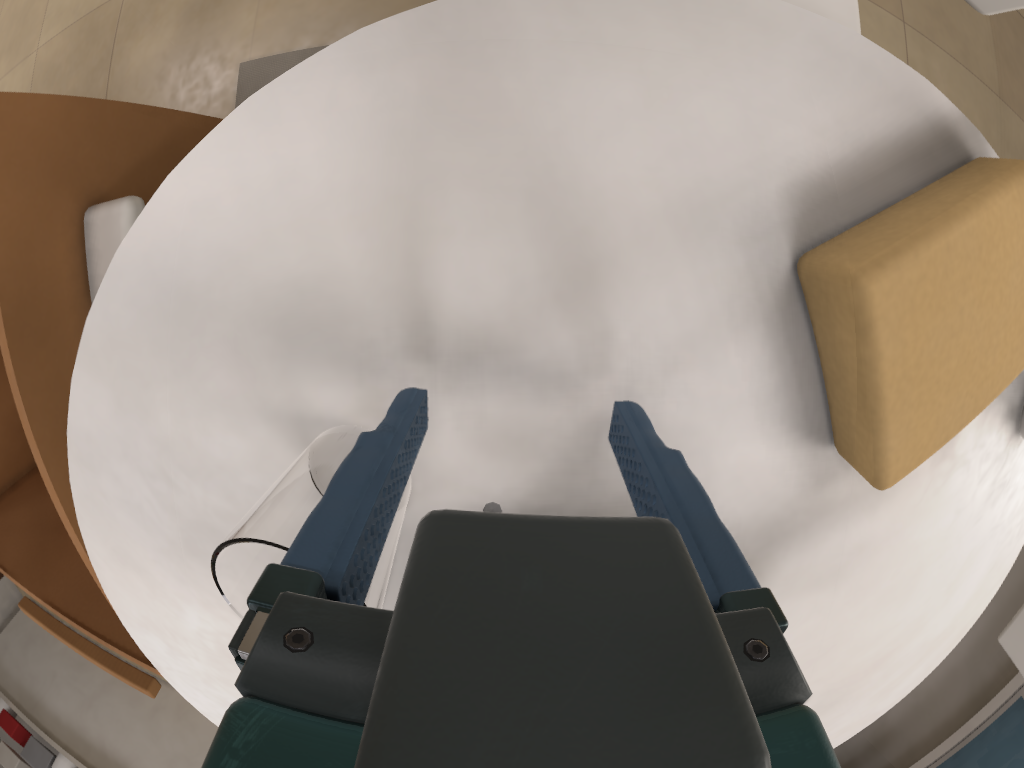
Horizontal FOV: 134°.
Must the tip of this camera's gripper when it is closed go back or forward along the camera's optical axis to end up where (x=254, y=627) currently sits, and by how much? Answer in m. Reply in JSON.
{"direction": "back", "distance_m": 0.111}

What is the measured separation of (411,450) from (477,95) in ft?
0.45

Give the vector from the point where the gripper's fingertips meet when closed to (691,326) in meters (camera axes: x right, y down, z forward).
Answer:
(0.075, -0.037, 0.011)

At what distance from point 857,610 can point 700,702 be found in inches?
16.52

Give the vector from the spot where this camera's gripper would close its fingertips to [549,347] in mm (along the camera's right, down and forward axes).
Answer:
(13, -27, 17)

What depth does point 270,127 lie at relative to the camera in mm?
148

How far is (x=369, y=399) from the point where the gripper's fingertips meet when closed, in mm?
74

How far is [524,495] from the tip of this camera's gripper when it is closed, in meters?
0.06

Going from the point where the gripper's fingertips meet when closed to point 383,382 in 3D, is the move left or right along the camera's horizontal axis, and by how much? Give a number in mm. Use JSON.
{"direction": "left", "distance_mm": 61}

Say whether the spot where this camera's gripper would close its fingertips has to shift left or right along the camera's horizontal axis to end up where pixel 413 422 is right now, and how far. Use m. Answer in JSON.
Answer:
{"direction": "left", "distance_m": 0.035}

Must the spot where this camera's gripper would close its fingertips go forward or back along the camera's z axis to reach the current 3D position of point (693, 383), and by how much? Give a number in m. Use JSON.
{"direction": "forward", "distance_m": 0.022}

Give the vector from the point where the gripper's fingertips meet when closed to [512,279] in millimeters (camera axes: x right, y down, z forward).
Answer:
(-3, -54, 6)

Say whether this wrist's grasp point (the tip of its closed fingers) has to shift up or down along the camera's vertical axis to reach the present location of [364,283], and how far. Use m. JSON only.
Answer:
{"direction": "up", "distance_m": 0.054}

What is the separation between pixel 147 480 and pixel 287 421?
14.7cm

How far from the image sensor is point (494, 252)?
0.558 feet

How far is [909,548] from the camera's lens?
0.793ft

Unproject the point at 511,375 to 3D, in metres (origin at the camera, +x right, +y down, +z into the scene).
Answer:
(0.000, -0.004, 0.190)

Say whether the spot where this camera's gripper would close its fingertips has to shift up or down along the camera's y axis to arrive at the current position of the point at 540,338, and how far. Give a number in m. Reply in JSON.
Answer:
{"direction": "up", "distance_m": 0.031}

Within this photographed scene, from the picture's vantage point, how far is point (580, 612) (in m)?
0.04

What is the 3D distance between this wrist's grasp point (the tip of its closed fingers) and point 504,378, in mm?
27
